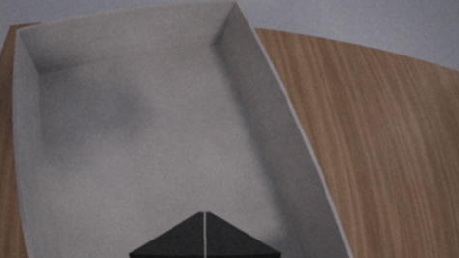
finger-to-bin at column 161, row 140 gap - 11.4 cm
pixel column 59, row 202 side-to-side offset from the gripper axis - Left by 11.4 cm
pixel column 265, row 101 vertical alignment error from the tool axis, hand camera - Up by 3.9 cm
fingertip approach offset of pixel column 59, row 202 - 5.8 cm
